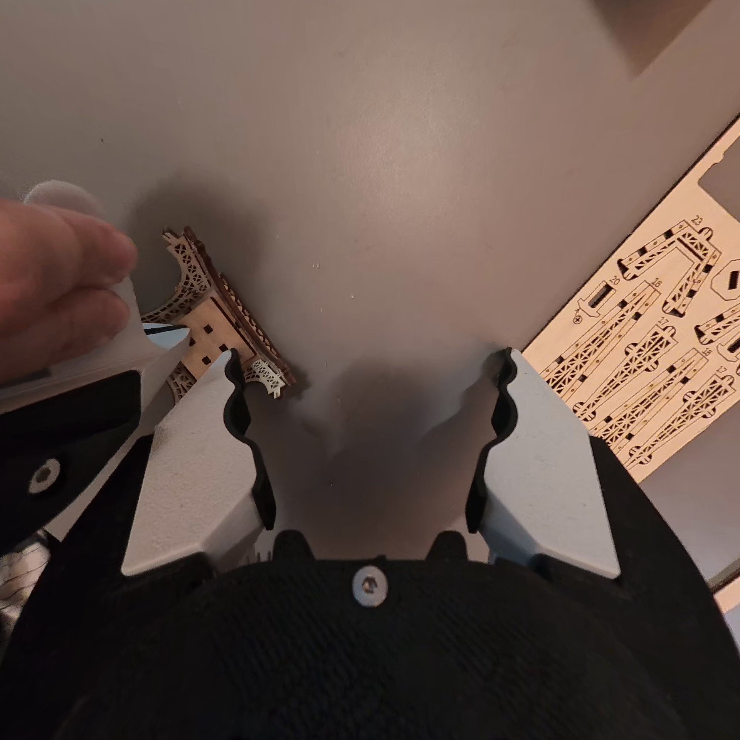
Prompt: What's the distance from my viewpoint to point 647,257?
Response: 13.1 cm

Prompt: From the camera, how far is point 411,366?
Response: 15.2 cm

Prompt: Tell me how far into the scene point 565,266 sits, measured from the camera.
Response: 13.6 cm

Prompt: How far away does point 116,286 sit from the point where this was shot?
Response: 8.8 cm

